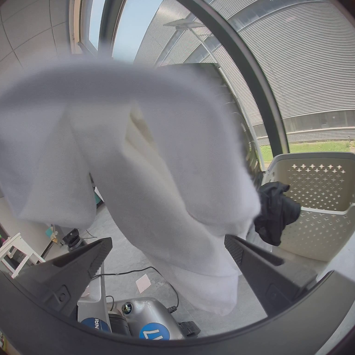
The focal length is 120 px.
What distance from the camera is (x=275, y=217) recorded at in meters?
0.298

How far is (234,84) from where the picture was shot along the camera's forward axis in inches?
19.94

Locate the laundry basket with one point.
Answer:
(330, 185)

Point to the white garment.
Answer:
(140, 175)

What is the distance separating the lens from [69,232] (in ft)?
1.033

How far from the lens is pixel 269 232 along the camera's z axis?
0.336 meters

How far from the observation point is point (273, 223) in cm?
31.0

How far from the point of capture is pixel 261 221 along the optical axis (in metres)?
0.347

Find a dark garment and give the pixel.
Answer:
(277, 210)

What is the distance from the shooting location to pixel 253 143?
0.617 metres

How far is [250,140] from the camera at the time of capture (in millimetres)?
593
